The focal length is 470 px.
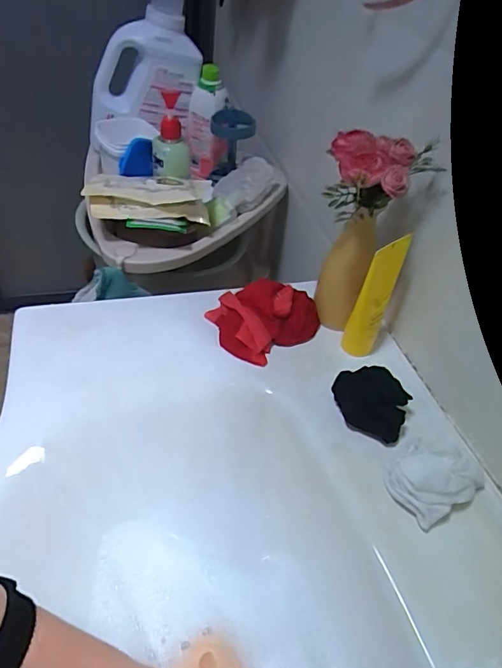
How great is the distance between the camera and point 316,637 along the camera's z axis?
1.430 ft

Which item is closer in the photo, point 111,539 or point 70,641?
point 70,641

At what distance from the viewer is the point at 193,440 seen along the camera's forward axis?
0.511 meters

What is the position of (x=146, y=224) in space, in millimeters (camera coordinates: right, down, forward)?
(-146, -152, 650)

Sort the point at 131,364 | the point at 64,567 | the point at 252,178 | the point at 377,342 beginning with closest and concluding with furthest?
the point at 64,567
the point at 131,364
the point at 377,342
the point at 252,178

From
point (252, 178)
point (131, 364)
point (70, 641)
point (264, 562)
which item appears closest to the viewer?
point (70, 641)

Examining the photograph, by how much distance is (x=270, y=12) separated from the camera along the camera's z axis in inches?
34.65

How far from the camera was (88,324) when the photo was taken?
0.552 m

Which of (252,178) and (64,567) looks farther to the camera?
(252,178)

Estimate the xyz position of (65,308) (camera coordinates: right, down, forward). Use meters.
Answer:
(-0.225, -0.031, 0.567)

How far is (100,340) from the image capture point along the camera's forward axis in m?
0.537

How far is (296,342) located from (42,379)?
0.951 feet

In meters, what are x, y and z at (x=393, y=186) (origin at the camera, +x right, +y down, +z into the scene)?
(0.131, -0.136, 0.430)

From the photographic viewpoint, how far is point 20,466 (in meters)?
0.444

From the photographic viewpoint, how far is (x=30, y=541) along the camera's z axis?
16.80 inches

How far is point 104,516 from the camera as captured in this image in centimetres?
46.2

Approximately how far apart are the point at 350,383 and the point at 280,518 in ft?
0.525

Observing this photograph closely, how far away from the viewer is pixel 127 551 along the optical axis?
18.05 inches

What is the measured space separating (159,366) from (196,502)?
6.09 inches

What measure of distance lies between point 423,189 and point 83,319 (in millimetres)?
413

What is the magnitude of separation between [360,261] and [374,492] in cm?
25.0

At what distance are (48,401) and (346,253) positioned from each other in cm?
36.0
